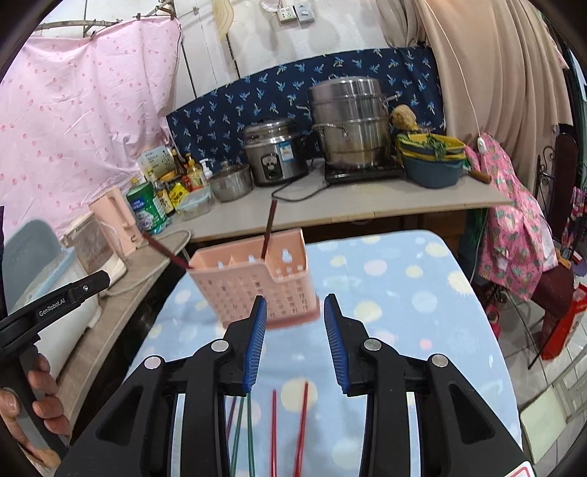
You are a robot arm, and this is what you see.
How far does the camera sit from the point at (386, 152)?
The depth is 71.2 cm.

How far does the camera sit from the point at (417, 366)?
The depth is 6.8 cm.

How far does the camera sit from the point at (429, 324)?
The depth is 29.5 cm.

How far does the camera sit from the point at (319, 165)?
The depth is 104.2 cm.

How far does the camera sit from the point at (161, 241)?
The depth is 67.4 cm.

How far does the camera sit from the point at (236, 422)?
The depth is 24.1 cm.

